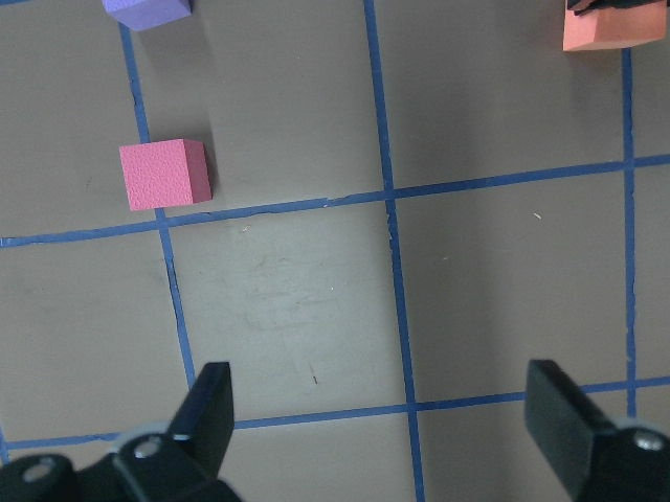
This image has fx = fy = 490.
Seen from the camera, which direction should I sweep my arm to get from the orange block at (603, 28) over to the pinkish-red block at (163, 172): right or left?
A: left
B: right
A
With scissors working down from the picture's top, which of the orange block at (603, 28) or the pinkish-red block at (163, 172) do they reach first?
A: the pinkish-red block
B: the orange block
B
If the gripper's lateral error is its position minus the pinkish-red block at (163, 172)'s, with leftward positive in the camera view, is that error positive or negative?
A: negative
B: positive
A
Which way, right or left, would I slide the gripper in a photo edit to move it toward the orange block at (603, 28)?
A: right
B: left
A
